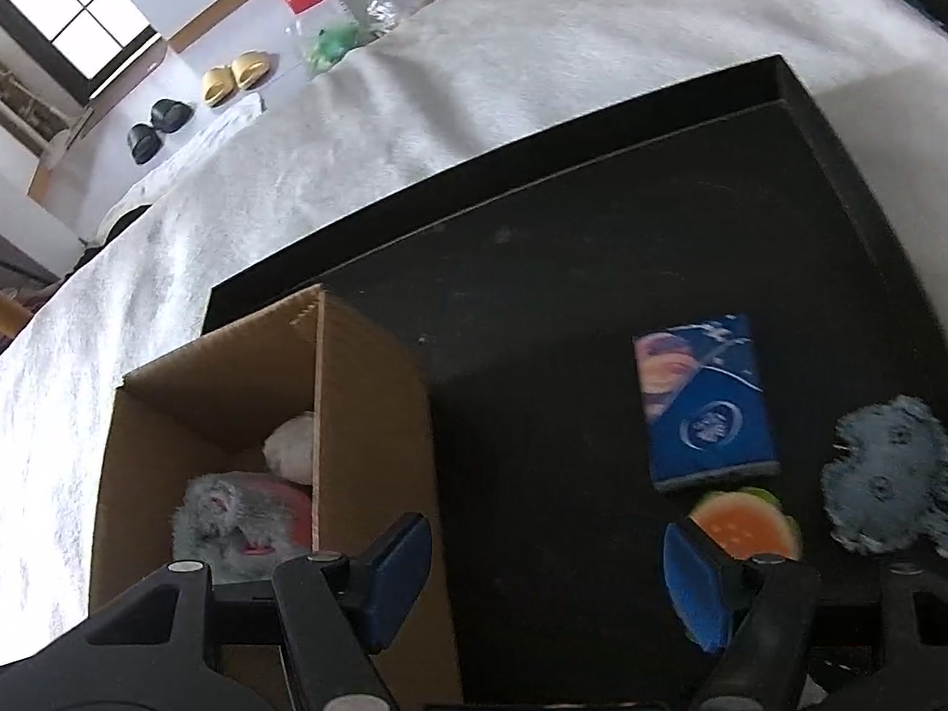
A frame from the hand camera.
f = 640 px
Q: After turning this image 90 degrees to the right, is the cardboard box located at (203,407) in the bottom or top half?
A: Top
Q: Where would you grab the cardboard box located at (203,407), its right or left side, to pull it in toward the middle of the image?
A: Right
